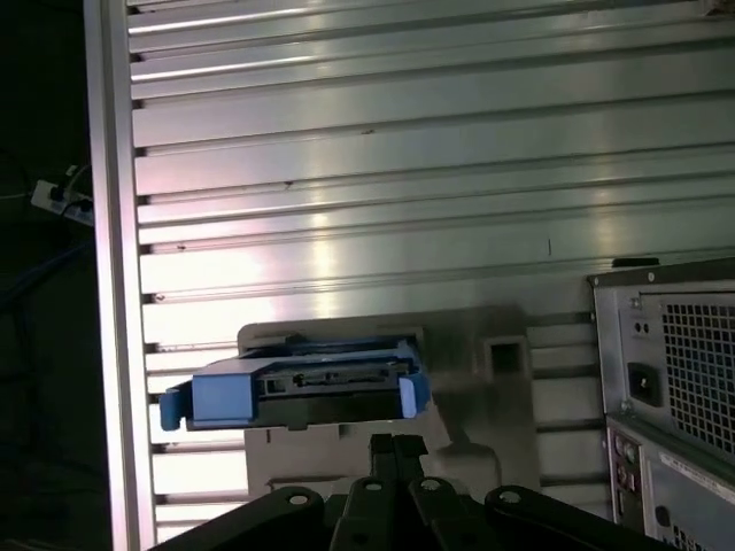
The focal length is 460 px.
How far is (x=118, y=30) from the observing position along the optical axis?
373mm

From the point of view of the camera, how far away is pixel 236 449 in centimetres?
35.6

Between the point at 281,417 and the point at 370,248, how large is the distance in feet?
0.600

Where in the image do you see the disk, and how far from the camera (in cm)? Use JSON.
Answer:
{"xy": [304, 385], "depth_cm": 19.7}

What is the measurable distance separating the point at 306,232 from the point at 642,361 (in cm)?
25.4

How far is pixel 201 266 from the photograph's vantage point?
14.34 inches

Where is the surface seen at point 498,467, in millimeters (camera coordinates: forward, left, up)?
(336, -99, -139)

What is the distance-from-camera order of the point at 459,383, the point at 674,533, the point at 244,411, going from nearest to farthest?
the point at 244,411
the point at 674,533
the point at 459,383

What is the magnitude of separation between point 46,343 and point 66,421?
0.212m

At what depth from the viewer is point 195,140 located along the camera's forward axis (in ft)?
1.207

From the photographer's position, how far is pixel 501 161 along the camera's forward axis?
0.350 metres

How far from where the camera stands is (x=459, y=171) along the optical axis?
352 mm

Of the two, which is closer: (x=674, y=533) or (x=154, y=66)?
(x=674, y=533)

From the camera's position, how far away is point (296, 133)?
36.3cm

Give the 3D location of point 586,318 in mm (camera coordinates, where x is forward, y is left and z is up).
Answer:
(340, -166, -29)

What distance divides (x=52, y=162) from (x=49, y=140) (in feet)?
0.207

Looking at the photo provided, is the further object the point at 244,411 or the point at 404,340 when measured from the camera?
the point at 404,340

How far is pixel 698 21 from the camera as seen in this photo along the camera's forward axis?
0.342m
